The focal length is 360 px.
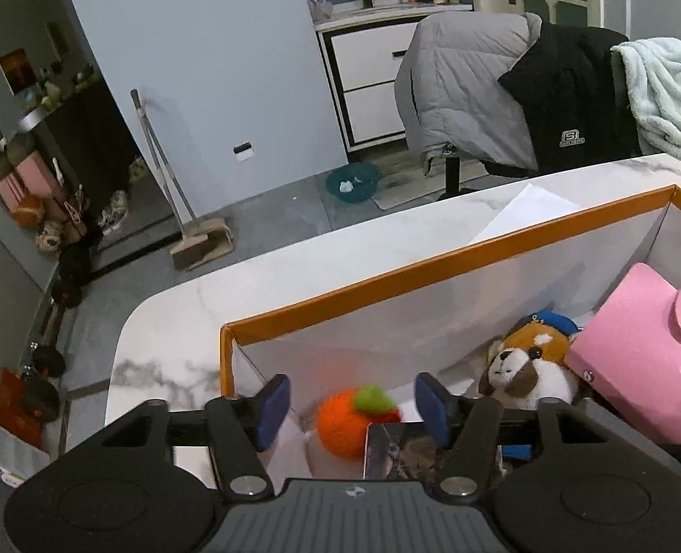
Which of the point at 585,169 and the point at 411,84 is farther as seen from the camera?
the point at 411,84

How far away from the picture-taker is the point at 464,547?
4.1cm

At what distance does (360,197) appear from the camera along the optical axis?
1452mm

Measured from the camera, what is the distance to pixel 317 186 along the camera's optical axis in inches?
62.53

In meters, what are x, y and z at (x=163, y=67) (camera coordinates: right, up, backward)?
(-0.685, 0.812, -1.089)

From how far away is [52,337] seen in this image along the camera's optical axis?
1371 mm

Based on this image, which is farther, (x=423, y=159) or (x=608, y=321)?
(x=423, y=159)

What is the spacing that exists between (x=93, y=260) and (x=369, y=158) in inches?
66.91

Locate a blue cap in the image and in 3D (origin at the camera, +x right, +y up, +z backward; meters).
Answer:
(557,321), at (0.120, -0.024, -0.173)

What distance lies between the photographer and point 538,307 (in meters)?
0.186

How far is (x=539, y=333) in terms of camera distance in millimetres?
163

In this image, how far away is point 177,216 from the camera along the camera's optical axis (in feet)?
4.556

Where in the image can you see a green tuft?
(374, 401)

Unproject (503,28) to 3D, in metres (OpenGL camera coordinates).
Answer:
(0.296, 0.474, -0.503)

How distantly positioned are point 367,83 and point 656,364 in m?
1.531

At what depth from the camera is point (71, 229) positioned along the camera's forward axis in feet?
5.822

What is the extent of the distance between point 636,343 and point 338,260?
9.43 inches

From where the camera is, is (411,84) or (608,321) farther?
(411,84)

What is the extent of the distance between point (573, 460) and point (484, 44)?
70.5cm
